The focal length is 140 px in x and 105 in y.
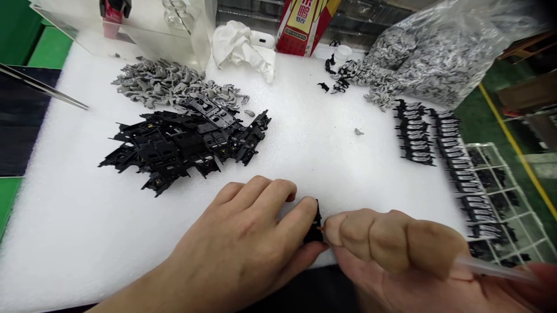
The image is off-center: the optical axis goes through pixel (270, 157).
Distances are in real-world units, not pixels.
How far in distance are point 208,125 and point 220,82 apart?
10.1 centimetres

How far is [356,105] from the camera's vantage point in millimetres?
219

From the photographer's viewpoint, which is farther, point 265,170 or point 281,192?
point 265,170

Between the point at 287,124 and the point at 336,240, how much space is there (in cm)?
17.6

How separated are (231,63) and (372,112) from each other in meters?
0.233

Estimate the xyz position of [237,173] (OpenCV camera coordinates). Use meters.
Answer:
(-0.039, 0.025, 0.165)

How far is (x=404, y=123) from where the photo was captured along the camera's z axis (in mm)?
220

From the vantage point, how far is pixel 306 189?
17.3 cm

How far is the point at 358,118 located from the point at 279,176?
17.4 centimetres

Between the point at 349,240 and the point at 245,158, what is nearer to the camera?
the point at 349,240

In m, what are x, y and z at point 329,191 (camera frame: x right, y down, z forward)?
(0.076, 0.058, 0.178)

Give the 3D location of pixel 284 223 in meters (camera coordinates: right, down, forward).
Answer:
(0.012, 0.070, 0.110)

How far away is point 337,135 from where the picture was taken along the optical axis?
0.200 m

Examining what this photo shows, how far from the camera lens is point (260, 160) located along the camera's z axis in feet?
0.567

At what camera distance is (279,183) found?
0.406ft

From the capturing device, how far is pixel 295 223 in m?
0.109

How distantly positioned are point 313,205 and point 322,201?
0.164 ft

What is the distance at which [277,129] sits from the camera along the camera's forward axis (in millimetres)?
186

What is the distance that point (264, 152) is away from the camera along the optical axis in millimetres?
176

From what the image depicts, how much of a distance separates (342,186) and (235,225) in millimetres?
145
